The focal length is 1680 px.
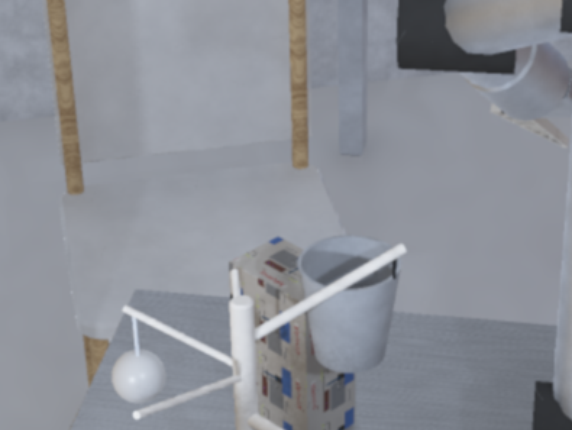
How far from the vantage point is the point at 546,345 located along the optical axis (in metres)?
1.651

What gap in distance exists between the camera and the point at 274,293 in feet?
4.787

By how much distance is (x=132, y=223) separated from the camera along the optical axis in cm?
269.9

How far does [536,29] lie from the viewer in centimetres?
124.3

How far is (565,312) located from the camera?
126.0cm

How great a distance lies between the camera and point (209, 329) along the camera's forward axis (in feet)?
5.538
